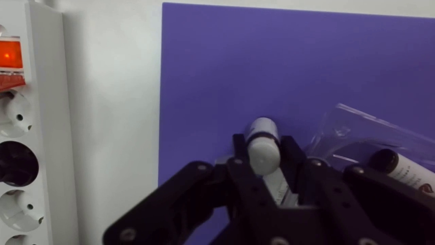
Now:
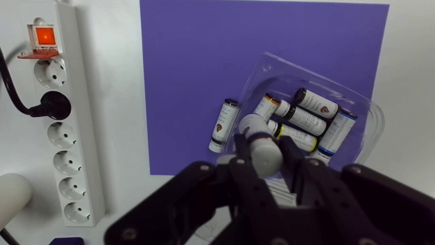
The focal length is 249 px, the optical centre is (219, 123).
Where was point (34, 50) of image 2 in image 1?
out of view
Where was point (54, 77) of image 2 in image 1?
[19, 117]
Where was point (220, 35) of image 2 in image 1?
[281, 62]
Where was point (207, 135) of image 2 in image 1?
hidden
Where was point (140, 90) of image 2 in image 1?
[152, 139]
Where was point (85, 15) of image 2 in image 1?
[77, 26]
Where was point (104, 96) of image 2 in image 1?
[96, 145]
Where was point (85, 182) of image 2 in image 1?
out of view
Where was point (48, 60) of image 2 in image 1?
[10, 92]
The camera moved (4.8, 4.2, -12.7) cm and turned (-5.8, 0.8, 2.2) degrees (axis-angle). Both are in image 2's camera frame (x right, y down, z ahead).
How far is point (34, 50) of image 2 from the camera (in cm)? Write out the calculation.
In image 1: out of view, so can't triangulate
Estimated depth ≈ 31.2 cm
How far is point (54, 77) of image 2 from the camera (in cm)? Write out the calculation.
In image 1: (19, 117)
Lens distortion: small
With the camera's turn undone = (19, 117) rotated by (5.8, -0.8, -2.2) degrees = (11, 99)
Parallax in x = 11 − 54 = -43 px
Pixels from centre = 11 − 219 = -208 px
Depth = (focal length × move right − pixels from centre × move ahead) / parallax = (249 × 4.8 − (-208) × (-12.7)) / (-43) = (1195.2 − 2641.6) / (-43) = -1446.4 / (-43) = 33.6 cm
